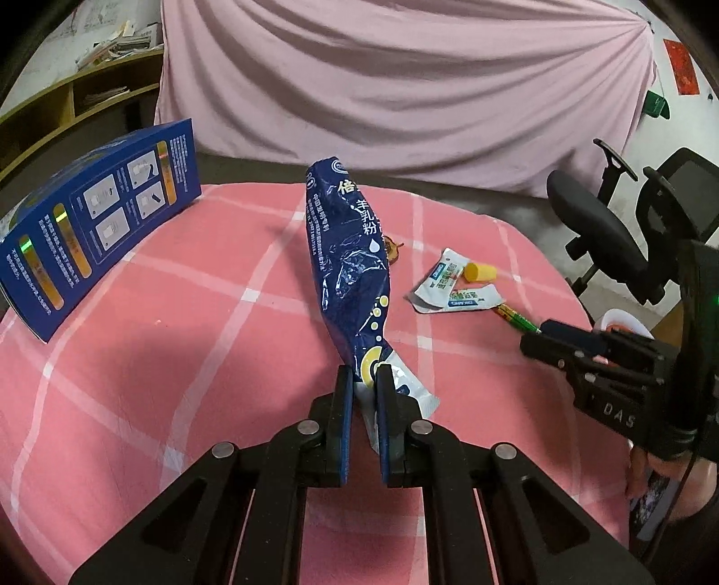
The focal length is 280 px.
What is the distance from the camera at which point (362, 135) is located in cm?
79.3

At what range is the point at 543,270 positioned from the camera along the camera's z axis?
0.254 m

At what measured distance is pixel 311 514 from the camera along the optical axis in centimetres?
8.1

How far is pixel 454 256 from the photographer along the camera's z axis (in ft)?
0.742

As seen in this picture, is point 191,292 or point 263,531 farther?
point 191,292

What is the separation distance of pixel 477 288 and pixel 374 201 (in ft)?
0.422

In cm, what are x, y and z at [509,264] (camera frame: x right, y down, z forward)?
(14.5, -3.8, 24.0)

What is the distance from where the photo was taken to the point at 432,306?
0.178 meters

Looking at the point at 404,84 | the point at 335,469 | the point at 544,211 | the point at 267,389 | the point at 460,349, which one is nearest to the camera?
the point at 335,469

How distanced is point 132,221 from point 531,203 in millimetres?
1251

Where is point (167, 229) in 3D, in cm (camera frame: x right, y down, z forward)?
(-15.2, -5.8, 17.1)

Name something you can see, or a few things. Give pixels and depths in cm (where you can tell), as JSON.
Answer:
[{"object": "long blue milk-powder sachet", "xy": [348, 266], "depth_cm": 12.9}, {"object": "blue carton", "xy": [90, 239]}]

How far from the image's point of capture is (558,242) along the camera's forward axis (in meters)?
1.063

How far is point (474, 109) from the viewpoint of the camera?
27.15 inches

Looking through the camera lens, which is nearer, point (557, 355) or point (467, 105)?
point (557, 355)

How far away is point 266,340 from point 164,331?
0.193ft

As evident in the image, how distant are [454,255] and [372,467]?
18.4 cm

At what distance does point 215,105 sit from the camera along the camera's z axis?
25.97 inches
